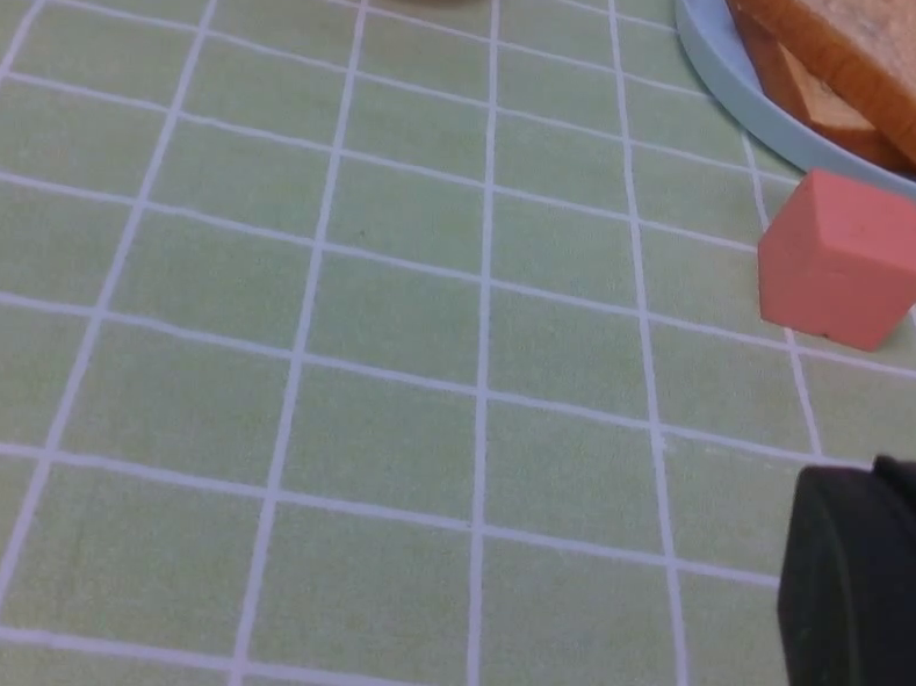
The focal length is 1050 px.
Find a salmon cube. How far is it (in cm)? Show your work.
Pixel: (843, 255)
Opposite edges: (822, 336), (872, 186)
Span in the image = √((872 - 822)² + (336 - 186)²) = 158 px
Physical span ≈ 4.7 cm
Depth = focal length · physical span / span in the image = 1050 · 4.7 / 158 = 31.2 cm
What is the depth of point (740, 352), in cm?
30.3
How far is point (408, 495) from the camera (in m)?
0.239
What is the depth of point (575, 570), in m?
0.239
